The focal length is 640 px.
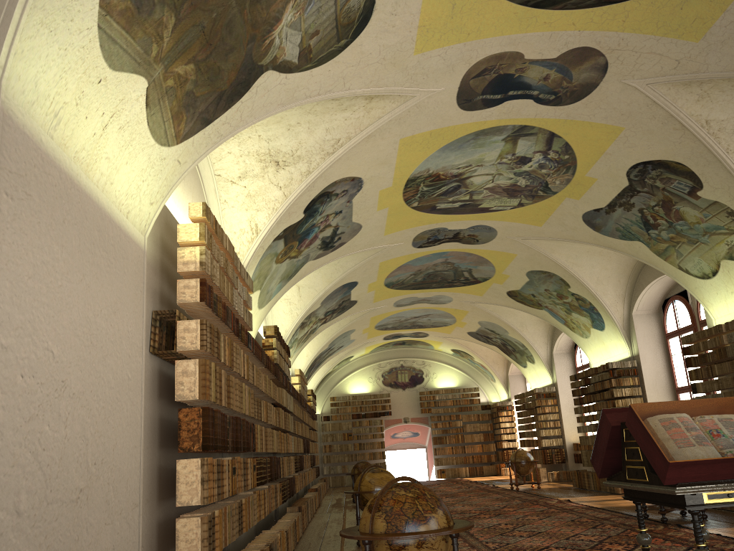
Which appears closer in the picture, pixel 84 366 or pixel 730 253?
pixel 84 366

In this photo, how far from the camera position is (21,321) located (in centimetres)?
424

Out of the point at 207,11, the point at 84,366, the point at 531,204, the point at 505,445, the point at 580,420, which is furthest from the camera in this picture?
the point at 505,445

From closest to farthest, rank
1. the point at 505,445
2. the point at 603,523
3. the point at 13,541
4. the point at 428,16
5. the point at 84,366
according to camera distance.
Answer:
the point at 13,541 → the point at 84,366 → the point at 428,16 → the point at 603,523 → the point at 505,445

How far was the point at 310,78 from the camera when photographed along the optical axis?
8428 mm

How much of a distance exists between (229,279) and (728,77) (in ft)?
27.2

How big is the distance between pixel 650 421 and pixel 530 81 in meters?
6.61

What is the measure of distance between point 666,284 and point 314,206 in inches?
458

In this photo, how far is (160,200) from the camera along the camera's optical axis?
723 cm

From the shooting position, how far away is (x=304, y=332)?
70.1 feet

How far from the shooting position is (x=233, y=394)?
891 centimetres

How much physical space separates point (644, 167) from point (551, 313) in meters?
10.7

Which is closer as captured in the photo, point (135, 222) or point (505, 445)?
point (135, 222)

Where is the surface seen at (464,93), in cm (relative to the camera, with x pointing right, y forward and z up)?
(165, 1072, 328)

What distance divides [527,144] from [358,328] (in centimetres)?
1637

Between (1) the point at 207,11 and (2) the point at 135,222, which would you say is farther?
(2) the point at 135,222

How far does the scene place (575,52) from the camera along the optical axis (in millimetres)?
9882

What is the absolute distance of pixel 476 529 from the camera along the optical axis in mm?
12955

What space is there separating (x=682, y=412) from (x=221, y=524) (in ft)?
17.0

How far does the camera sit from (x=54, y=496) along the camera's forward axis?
4562mm

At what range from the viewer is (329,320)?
23039 mm

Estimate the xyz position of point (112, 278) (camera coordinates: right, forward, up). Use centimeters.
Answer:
(-240, 601, 9)

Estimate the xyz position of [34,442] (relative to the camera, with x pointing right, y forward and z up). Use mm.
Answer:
(-2256, 4315, -1045)
